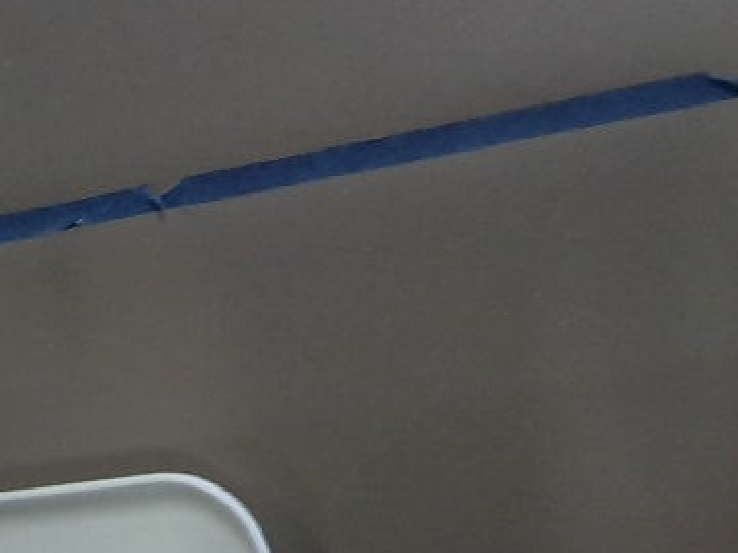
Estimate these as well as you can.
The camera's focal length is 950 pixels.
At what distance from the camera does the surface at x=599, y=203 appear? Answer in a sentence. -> Its depth is about 303 mm.
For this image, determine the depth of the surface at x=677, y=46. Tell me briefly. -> About 301 mm.
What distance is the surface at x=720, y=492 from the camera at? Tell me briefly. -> Roughly 296 mm.
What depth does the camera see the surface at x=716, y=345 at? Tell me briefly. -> Somewhere near 298 mm.
